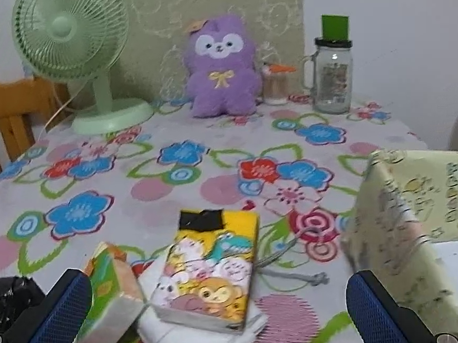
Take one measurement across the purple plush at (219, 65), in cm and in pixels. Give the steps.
Physical size ≈ 13.0 cm
Opposite edges: (186, 68), (253, 63)
Size in the image = √((253 − 186)² + (68 − 63)²) = 67 px
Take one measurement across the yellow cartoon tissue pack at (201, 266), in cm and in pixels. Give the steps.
Physical size ≈ 5.0 cm
Opposite edges: (166, 261), (251, 274)
Size in the image = √((251 − 166)² + (274 − 261)²) = 86 px
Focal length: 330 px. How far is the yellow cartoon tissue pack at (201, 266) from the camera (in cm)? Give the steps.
Depth = focal length × physical size / size in the image = 330 × 5.0 / 86 = 19.2 cm
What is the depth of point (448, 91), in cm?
67.8
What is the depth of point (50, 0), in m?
0.42
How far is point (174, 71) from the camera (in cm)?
70.8
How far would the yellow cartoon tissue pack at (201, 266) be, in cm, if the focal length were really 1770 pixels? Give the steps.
Depth = focal length × physical size / size in the image = 1770 × 5.0 / 86 = 102.9 cm
